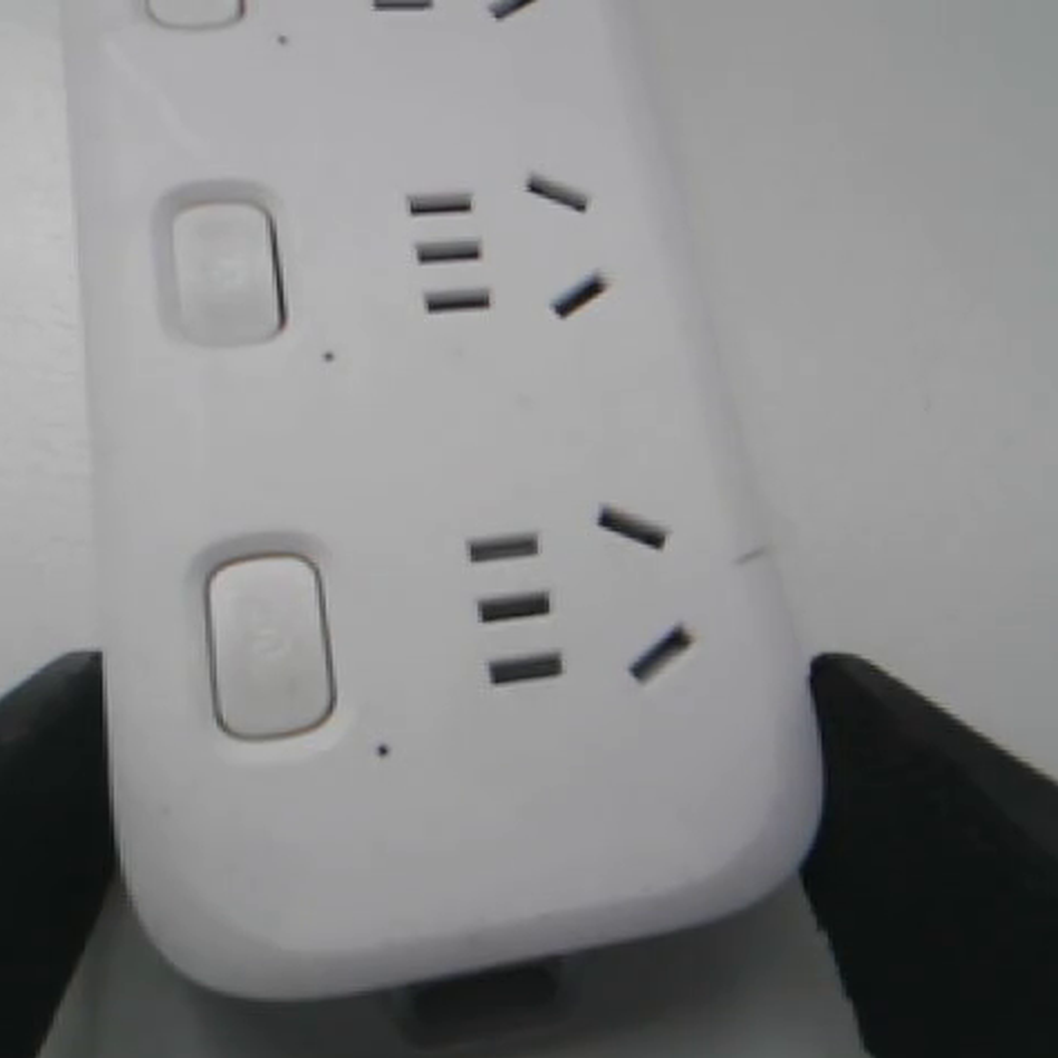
Keeping the power strip visible while masking the switch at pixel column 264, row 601, from which side of the image should a card slide in: left or right? Left.
If the image were flipped so that up becomes down, which side of the switch would the power strip be on, left or right? Right.
